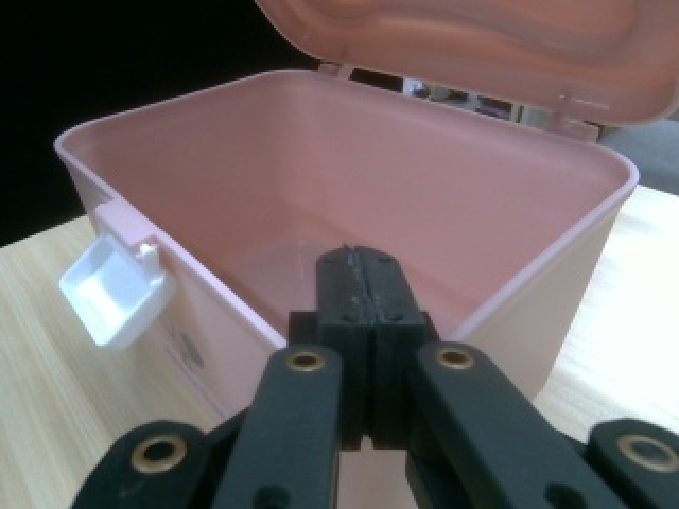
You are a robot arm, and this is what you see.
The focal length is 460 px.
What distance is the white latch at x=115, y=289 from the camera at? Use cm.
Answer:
Around 15.0 cm
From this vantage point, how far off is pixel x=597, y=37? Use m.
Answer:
Around 0.192 m
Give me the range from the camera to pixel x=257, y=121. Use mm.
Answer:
Around 299 mm
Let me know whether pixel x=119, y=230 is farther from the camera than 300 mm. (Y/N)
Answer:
N
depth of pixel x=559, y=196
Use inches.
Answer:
Around 8.3 in
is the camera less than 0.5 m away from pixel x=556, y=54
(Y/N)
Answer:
Y
